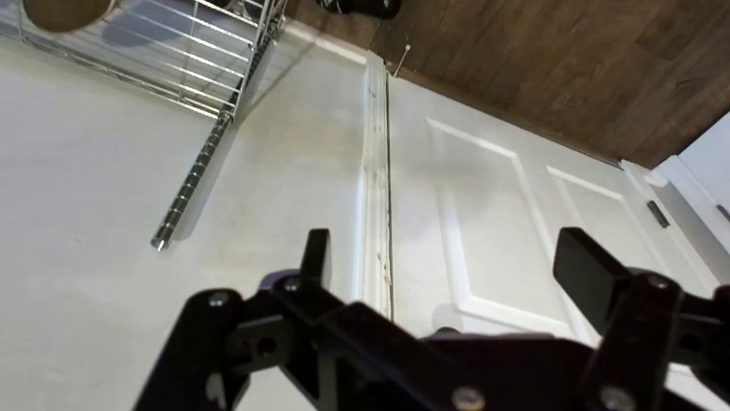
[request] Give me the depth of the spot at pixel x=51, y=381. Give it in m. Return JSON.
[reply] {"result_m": 0.405}
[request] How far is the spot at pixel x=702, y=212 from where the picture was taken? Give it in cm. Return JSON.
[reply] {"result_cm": 122.8}
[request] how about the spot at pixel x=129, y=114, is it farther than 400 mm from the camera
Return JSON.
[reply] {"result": true}
